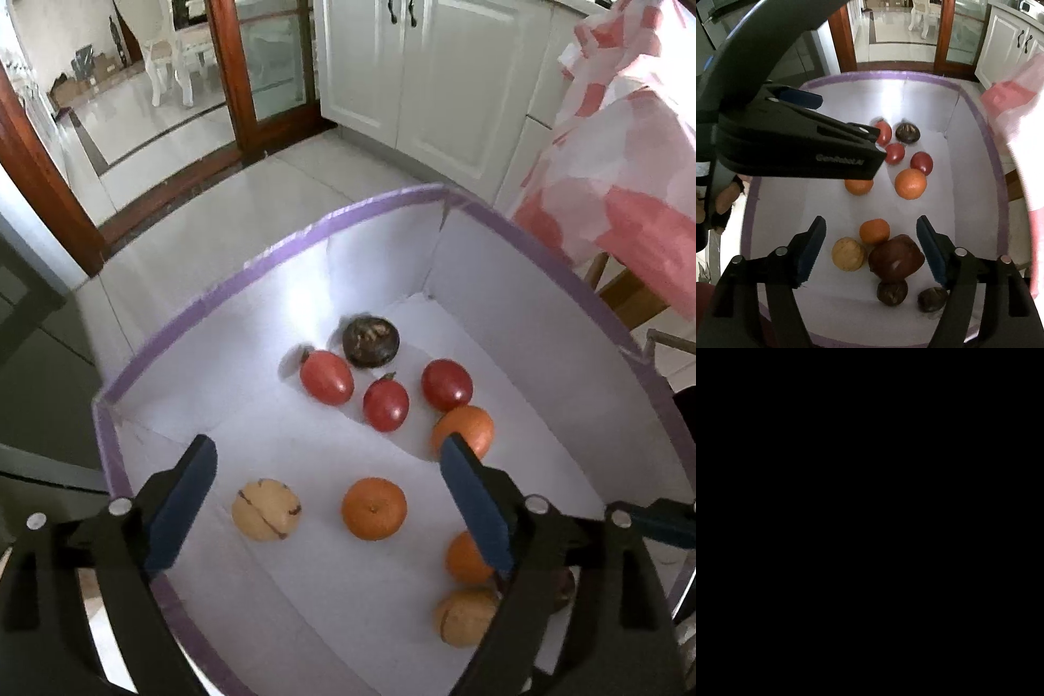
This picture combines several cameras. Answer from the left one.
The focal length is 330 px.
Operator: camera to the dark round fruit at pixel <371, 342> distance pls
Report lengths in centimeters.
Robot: 23.2 centimeters
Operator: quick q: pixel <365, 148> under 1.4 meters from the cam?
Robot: Yes
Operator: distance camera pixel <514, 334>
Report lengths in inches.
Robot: 8.5 inches
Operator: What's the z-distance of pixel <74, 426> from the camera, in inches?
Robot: 16.9 inches
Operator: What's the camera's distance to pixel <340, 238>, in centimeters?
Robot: 17.6 centimeters
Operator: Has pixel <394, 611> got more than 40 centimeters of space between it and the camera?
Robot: No
